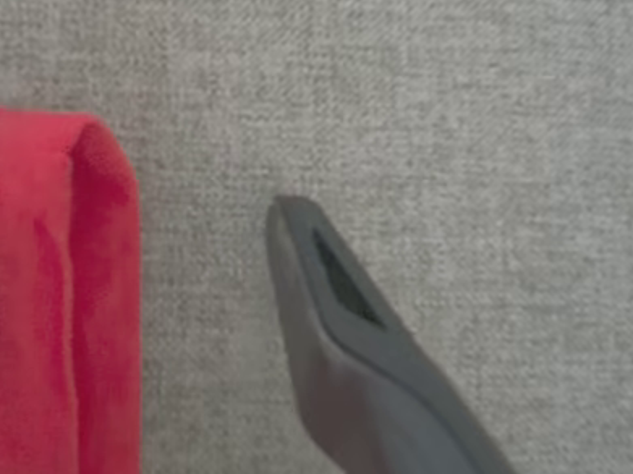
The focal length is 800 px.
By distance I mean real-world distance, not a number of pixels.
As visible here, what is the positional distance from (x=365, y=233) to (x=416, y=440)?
4.5 centimetres

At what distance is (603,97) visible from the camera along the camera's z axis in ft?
0.425

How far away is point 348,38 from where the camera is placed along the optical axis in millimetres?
116

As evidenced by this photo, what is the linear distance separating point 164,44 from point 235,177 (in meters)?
0.021

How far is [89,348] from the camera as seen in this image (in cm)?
10.5

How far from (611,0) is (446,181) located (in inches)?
1.57

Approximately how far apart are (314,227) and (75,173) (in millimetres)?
33

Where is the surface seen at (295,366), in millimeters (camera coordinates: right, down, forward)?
(-3, 15, 93)

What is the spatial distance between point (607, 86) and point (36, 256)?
0.089 m

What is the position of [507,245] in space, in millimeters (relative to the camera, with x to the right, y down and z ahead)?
(27, 1, 123)

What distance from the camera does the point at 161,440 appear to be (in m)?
0.105

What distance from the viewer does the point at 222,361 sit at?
0.108 meters

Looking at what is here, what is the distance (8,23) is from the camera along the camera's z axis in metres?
0.100

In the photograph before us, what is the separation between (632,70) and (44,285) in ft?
0.307

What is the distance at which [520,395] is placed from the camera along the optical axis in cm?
12.3

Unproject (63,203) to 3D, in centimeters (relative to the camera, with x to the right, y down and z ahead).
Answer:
(-3.3, -0.5, 10.0)

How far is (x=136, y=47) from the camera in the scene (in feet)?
0.346

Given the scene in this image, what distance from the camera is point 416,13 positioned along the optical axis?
0.393ft
